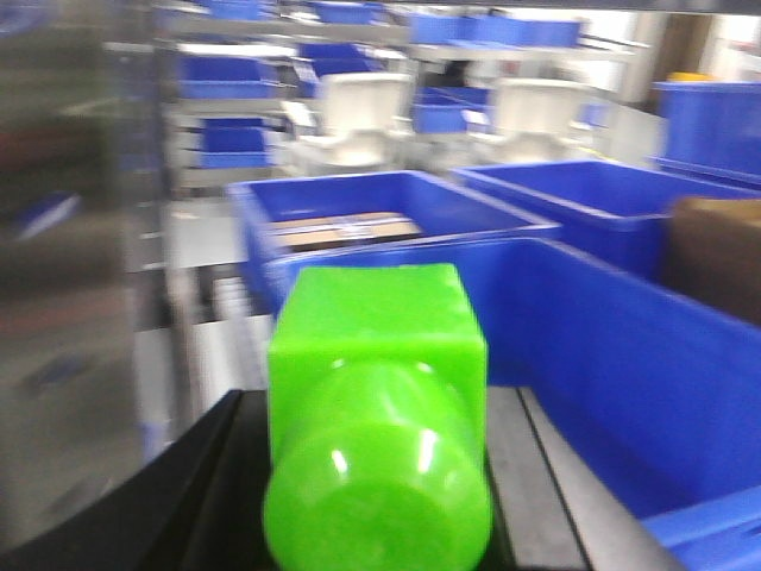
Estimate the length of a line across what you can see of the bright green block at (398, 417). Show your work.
Physical size ≈ 3.4 cm
Endpoints: (270, 417), (484, 417)
Size in pixels = 484 - 270 = 214 px
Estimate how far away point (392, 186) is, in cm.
105.1
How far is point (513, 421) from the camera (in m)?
0.10
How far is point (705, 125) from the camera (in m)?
1.10
